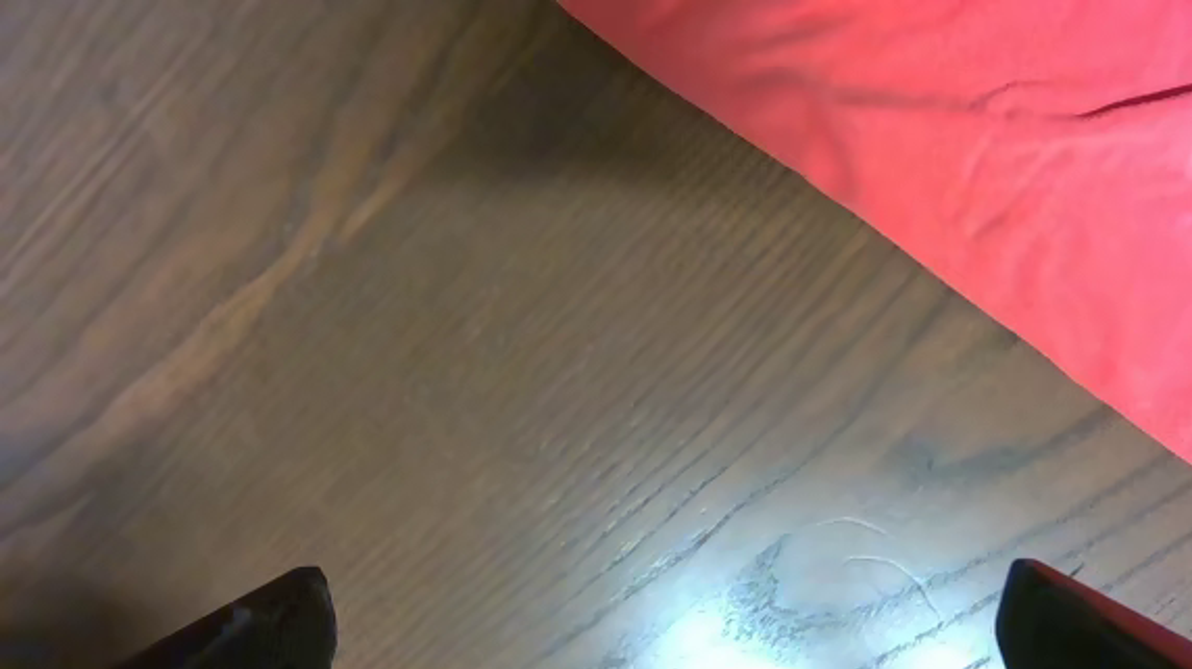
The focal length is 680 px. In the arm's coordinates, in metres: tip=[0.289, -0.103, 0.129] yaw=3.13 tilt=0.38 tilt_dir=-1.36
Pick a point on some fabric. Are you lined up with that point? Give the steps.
Fabric: at (1076, 144)
Going straight down, the gripper lands at: (697, 450)
Offset right in the image ~ 0.119 m
Offset up in the image ~ 0.100 m
Image right, in the arm's axes = (cos(yaw), sin(yaw)) = (cos(3.13), sin(3.13)) = (-1.000, 0.012)
Image up, in the arm's axes = (-sin(yaw), cos(yaw)) = (-0.012, -1.000)
Move = offset right * image right + offset up * image up = 0.119 * (-1.000, 0.012) + 0.100 * (-0.012, -1.000) = (-0.120, -0.099) m
Target = tip + move = (0.289, -0.103) + (-0.120, -0.099) = (0.169, -0.202) m
Length of the move = sqrt((-0.120)**2 + (-0.099)**2) = 0.156 m
Lined up (within 0.02 m)? 0.156 >= 0.02, so no
